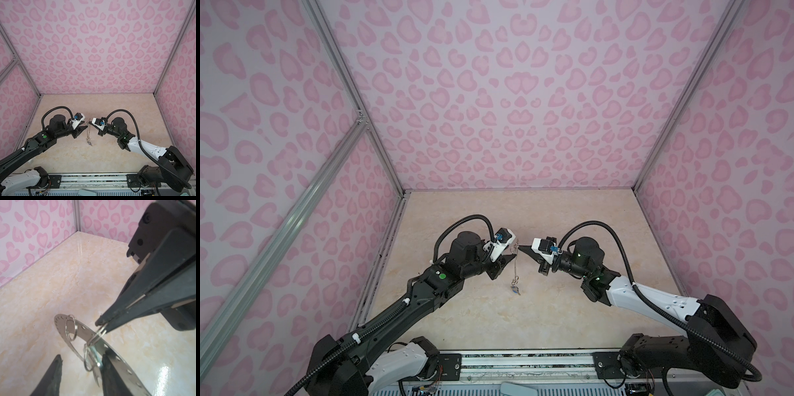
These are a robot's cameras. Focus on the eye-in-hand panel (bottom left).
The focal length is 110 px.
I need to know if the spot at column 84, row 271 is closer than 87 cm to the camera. Yes
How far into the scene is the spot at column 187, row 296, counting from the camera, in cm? About 7.4 cm
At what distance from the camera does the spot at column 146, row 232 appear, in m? About 0.103 m
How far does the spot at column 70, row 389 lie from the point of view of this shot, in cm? About 25.3 cm
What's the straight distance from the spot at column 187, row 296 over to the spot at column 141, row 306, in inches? About 1.0 in
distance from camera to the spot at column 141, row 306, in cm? About 7.7 cm
